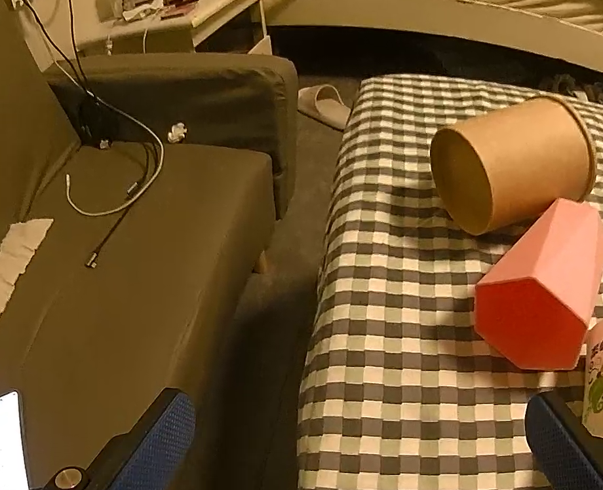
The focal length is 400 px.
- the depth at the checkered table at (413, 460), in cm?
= 17.0
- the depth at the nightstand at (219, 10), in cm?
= 85.7
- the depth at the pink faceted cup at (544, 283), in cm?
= 15.5
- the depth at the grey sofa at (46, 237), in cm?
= 60.2
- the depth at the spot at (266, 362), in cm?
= 76.0
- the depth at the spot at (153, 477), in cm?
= 8.2
